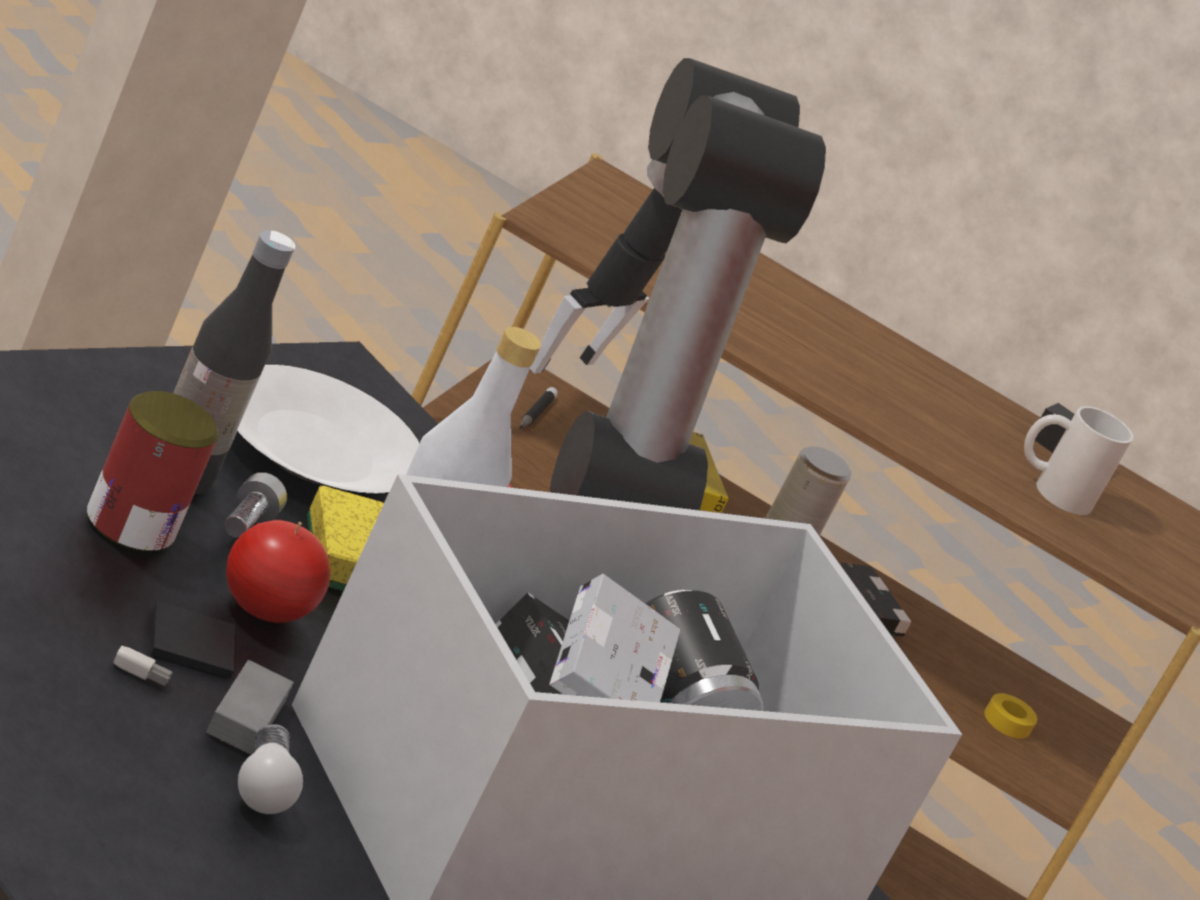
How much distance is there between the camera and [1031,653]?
5.227 meters

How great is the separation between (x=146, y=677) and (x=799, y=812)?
0.497 m

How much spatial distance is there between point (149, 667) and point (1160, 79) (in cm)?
327.4

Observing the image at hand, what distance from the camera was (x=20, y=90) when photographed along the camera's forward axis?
5.427m

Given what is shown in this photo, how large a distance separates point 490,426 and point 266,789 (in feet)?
1.130

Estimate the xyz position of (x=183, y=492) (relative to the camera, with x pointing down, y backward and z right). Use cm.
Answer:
(3.3, -262.6, -32.7)

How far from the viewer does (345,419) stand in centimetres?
294.8

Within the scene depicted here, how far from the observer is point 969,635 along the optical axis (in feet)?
12.900

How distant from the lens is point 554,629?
8.274ft

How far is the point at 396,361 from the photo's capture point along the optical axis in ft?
16.973

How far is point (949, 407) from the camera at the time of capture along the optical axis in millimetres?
3758

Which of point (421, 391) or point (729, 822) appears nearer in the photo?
point (729, 822)

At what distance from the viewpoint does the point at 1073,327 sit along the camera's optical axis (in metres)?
5.608

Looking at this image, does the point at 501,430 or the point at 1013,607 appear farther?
the point at 1013,607

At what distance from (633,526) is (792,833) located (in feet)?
0.899

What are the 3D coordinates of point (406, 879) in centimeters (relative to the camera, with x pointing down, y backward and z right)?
(30.6, -238.1, -13.8)

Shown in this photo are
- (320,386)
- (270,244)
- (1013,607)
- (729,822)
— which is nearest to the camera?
(729,822)
